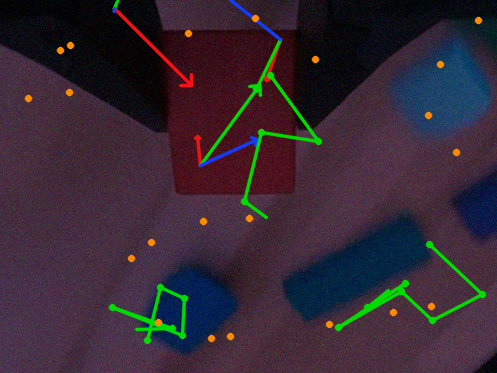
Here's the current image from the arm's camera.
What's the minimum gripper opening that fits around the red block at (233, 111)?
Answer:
29 mm
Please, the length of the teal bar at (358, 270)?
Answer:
74 mm
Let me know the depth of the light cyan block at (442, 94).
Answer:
170 mm
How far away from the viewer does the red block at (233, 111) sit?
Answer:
97 mm
